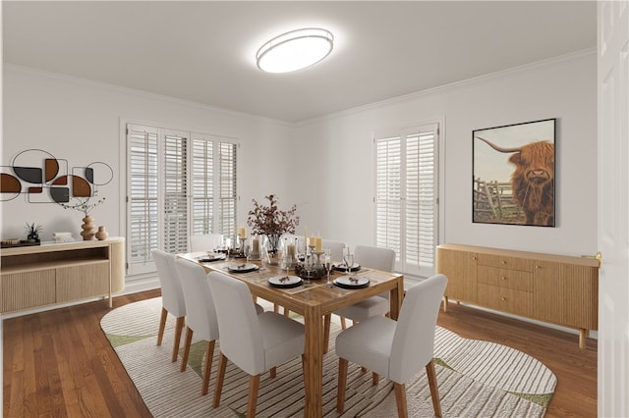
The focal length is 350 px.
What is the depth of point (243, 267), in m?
2.830
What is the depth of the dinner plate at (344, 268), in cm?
283.4
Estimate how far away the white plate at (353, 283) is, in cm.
239.6
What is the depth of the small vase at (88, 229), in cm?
407.8
